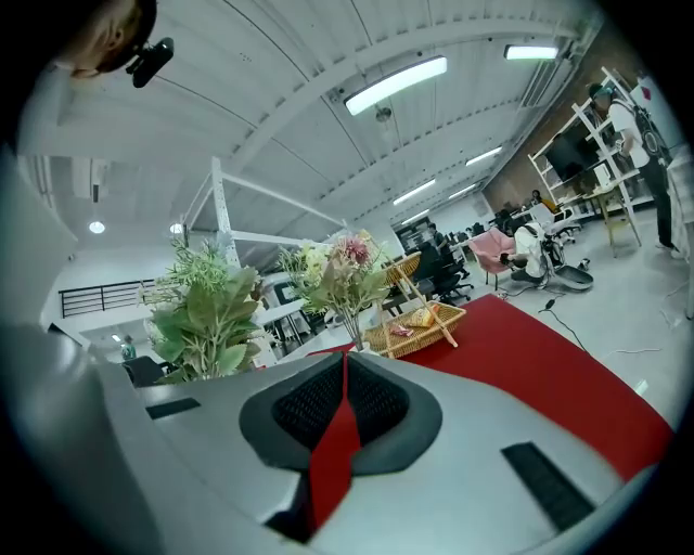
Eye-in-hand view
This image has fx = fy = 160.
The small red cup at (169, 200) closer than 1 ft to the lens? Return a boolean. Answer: Not in frame
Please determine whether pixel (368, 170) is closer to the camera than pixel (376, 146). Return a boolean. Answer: False
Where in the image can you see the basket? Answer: (419, 325)
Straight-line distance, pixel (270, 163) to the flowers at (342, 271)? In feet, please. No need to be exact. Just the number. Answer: 8
